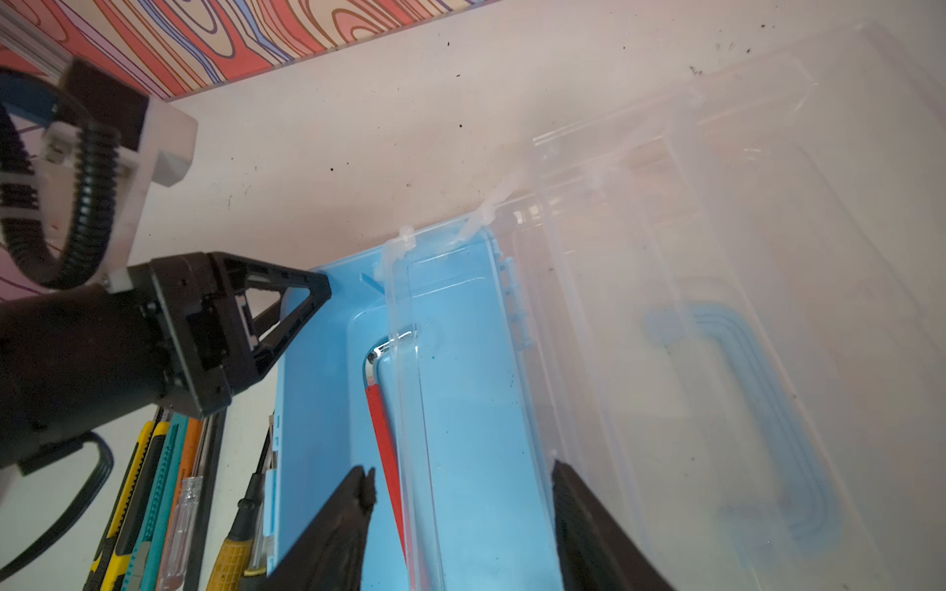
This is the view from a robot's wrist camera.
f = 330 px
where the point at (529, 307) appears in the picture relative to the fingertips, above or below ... Above
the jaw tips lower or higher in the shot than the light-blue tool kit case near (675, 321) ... Lower
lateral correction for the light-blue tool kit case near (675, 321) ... Right
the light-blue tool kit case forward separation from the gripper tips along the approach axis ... 12 cm
